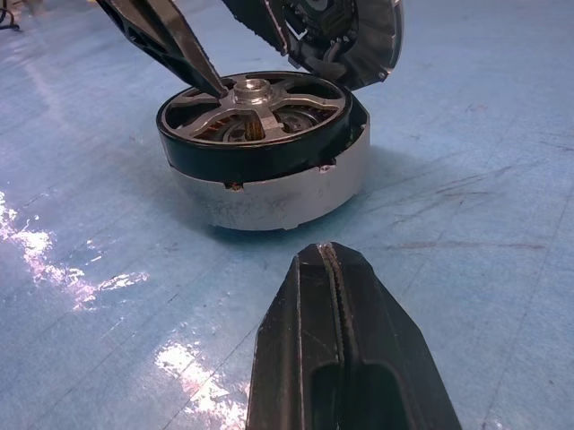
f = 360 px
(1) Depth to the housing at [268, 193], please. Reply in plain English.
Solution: It's 5.4 inches away.
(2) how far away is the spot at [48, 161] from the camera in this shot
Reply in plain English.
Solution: 9.6 inches, roughly.
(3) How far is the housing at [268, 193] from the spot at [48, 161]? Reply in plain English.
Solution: Straight line: 7.5 inches.
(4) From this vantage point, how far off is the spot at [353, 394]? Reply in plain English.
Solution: About 2.5 inches from the camera.
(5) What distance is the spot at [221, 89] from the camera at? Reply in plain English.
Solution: Looks like 5.7 inches.
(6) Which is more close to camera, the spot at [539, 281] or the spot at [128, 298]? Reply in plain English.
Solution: I'd say the spot at [539, 281].
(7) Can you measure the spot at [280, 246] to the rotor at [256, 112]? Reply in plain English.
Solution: I'd say 2.2 inches.
